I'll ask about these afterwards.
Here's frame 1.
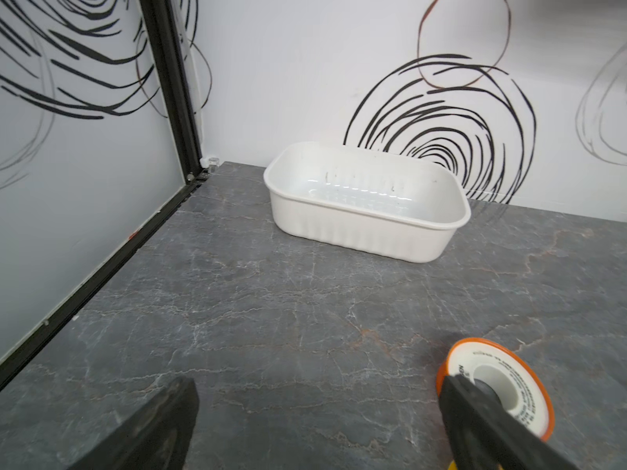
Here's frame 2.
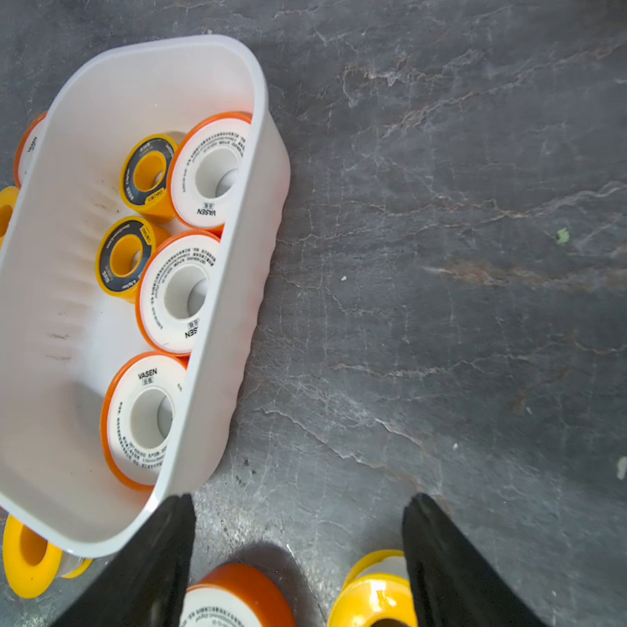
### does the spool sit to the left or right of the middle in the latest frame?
Left.

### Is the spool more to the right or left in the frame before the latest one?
Right.

